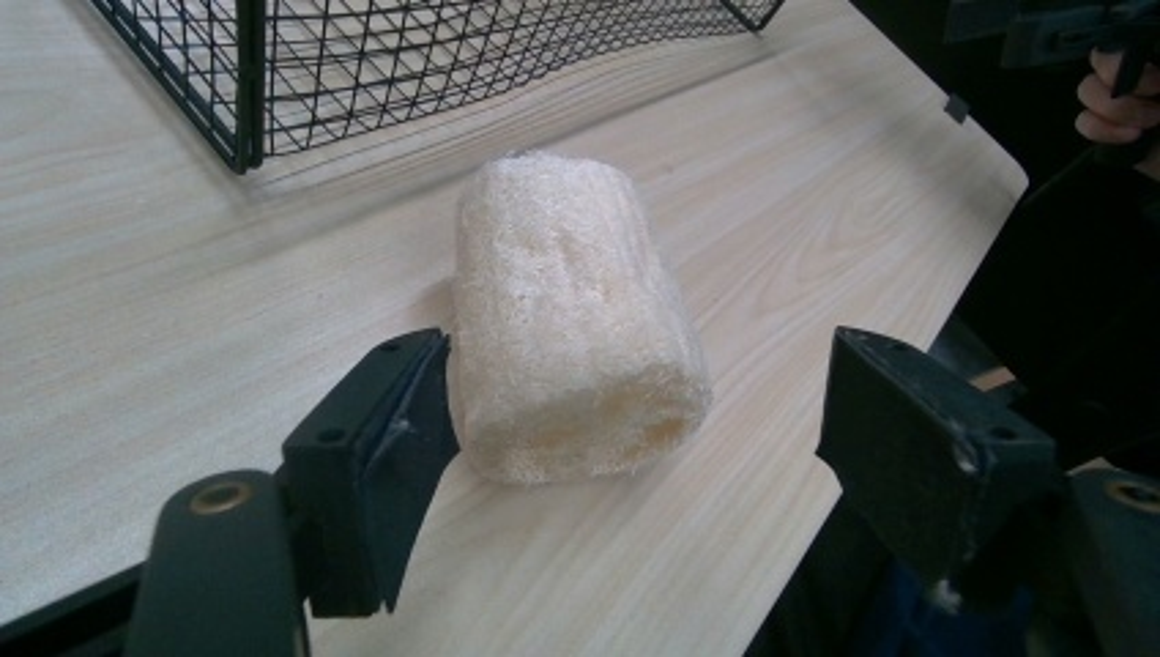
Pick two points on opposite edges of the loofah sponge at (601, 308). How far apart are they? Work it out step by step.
Real size ≈ 5.7 cm
Endpoints: (456, 331), (680, 296)
Size in the image = sqrt((680 - 456)^2 + (331 - 296)^2) = 227 px
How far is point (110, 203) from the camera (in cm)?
16.2
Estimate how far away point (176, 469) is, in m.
0.14
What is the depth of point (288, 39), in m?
0.22
